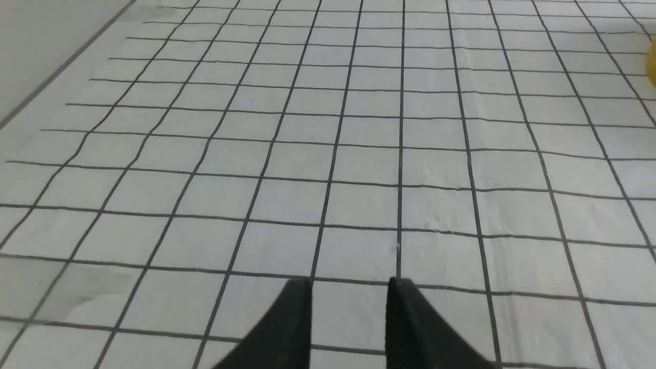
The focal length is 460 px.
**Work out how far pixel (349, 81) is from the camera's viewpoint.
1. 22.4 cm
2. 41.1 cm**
2

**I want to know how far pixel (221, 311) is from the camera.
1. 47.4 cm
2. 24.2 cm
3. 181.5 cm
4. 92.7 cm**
2

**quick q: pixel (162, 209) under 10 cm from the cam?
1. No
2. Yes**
1

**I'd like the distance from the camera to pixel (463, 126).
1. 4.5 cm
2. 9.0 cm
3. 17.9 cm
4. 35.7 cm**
4

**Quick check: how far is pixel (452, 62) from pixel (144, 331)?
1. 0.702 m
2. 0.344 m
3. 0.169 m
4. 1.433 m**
2

